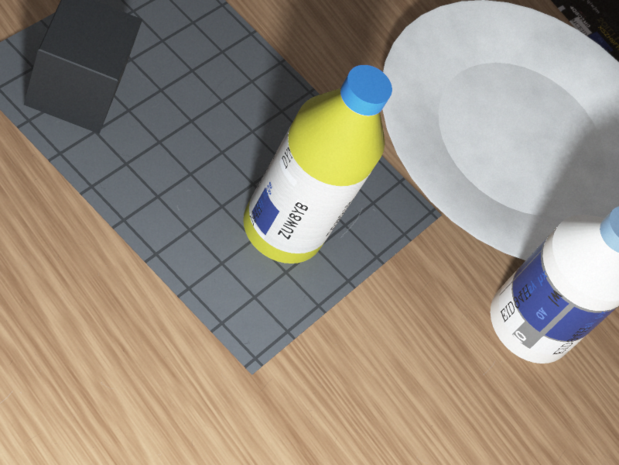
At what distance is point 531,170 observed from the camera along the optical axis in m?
1.09

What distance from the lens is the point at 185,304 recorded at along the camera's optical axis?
932 millimetres

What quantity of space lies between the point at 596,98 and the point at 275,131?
0.979 ft

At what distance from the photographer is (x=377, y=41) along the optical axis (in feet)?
3.67

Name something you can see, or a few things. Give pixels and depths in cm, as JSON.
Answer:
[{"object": "plate", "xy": [505, 120], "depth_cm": 111.4}]

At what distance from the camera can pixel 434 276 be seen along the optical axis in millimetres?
1016

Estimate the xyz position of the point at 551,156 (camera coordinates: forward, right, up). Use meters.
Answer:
(1.110, 0.198, 0.062)

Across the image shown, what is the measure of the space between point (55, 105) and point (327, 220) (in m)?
0.21

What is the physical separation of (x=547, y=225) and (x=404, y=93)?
6.07 inches

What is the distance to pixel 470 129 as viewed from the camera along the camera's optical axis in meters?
1.10

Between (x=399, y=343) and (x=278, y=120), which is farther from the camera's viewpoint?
(x=278, y=120)

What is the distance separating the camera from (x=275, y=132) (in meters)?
1.03

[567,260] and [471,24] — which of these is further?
[471,24]

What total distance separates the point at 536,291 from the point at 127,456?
0.31 meters

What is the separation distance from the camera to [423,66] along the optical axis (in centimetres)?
110.5

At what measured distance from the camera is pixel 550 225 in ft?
3.50

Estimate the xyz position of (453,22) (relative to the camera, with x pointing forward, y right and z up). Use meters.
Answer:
(1.137, 0.121, 0.176)

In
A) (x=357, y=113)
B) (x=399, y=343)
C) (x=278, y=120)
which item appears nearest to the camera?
(x=357, y=113)
